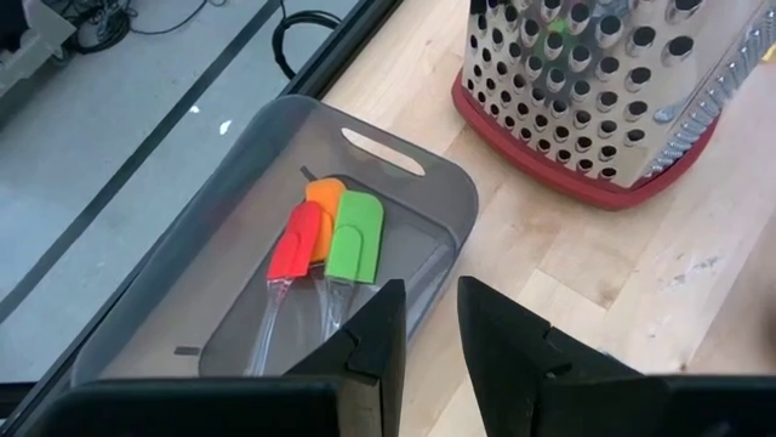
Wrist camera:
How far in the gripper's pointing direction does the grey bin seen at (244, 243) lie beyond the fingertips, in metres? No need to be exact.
Close to 0.17 metres.

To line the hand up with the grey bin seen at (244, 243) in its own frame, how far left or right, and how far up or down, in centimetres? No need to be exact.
The gripper should go 12 centimetres left and 6 centimetres down.

